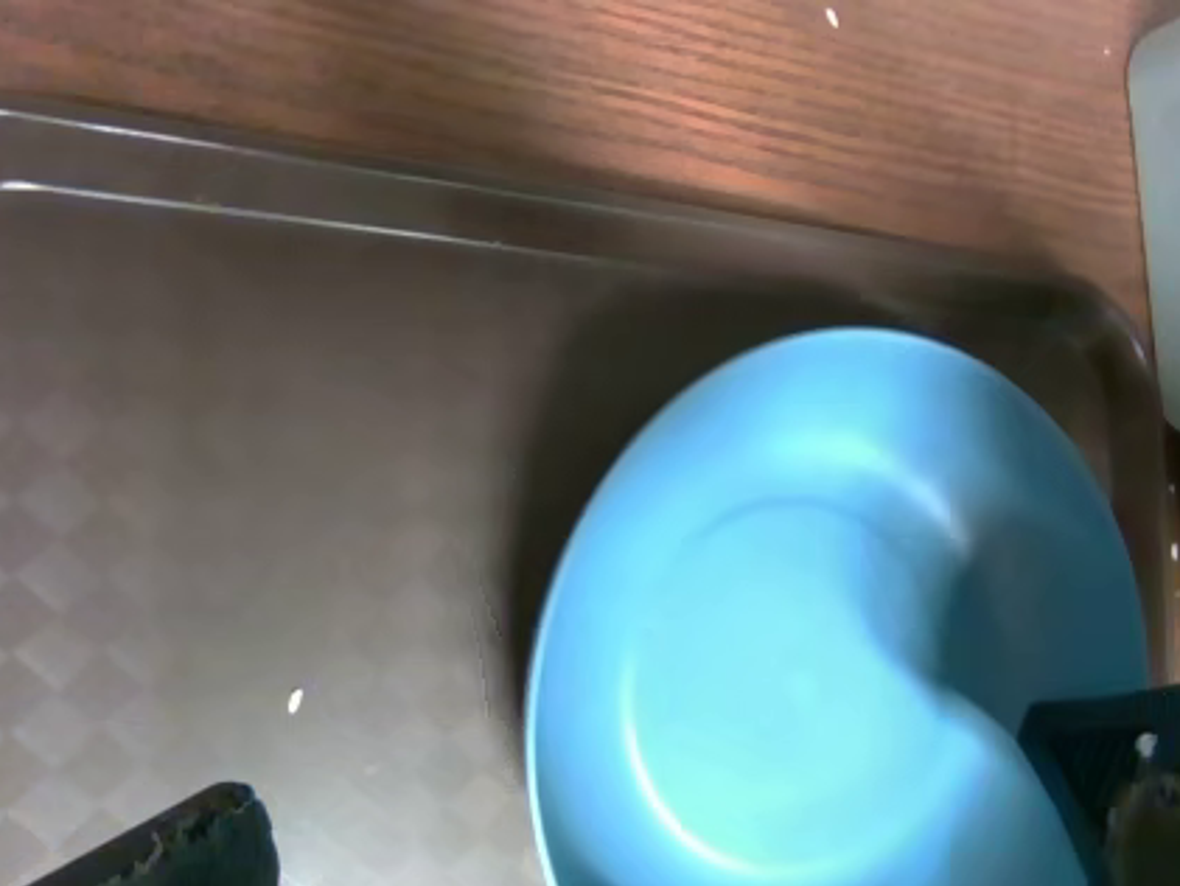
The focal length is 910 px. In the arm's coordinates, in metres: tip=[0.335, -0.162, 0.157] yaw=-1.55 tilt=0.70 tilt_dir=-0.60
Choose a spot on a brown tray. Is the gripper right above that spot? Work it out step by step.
Brown tray: at (222, 388)
Where the gripper would land: (411, 682)
Offset right in the image ≈ -0.048 m
Offset up in the image ≈ 0.074 m
Image right, in the arm's axes = (cos(yaw), sin(yaw)) = (cos(-1.55), sin(-1.55)) = (0.021, -1.000)
Image up, in the arm's axes = (-sin(yaw), cos(yaw)) = (1.000, 0.021)
Move = offset right · image right + offset up · image up = -0.048 · (0.021, -1.000) + 0.074 · (1.000, 0.021) = (0.073, 0.050) m
Target = tip + move = (0.335, -0.162) + (0.073, 0.050) = (0.408, -0.112) m
Length of the move = √(0.073² + 0.050²) = 0.088 m
Lined up (within 0.02 m)? 0.088 ≥ 0.02, so no
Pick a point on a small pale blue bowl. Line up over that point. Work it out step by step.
Small pale blue bowl: at (845, 584)
Where the gripper would land: (411, 682)
Offset right in the image ≈ 0.136 m
Offset up in the image ≈ 0.028 m
Image right, in the arm's axes = (cos(yaw), sin(yaw)) = (cos(-1.55), sin(-1.55)) = (0.021, -1.000)
Image up, in the arm's axes = (-sin(yaw), cos(yaw)) = (1.000, 0.021)
Move = offset right · image right + offset up · image up = 0.136 · (0.021, -1.000) + 0.028 · (1.000, 0.021) = (0.031, -0.135) m
Target = tip + move = (0.335, -0.162) + (0.031, -0.135) = (0.366, -0.297) m
Length of the move = √(0.031² + (-0.135)²) = 0.139 m
Lined up already (within 0.02 m)? 0.139 ≥ 0.02, so no
